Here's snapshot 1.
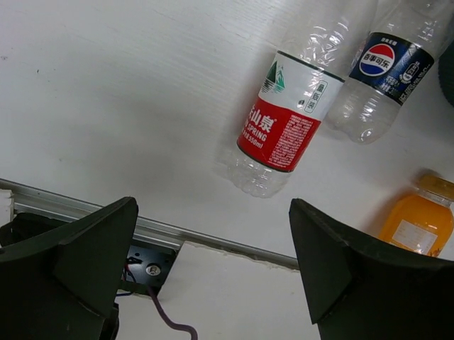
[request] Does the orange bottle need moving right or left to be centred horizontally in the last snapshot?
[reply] left
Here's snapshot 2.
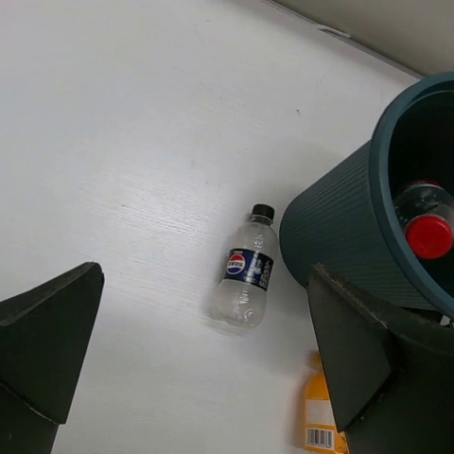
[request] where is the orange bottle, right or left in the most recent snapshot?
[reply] right
